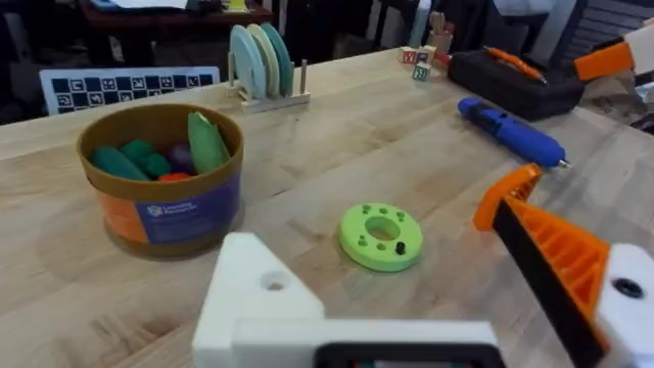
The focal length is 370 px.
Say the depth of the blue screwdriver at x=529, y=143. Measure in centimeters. 57.8 cm from the camera.
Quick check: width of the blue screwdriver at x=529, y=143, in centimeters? That'd be about 4.1 cm.
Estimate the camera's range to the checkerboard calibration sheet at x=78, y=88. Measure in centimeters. Close to 136.0 cm.
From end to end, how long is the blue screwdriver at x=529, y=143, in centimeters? About 20.8 cm.
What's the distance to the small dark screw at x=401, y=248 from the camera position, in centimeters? Somewhere near 36.7 cm.
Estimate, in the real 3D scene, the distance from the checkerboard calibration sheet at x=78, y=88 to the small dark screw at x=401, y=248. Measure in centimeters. Roughly 145.5 cm.
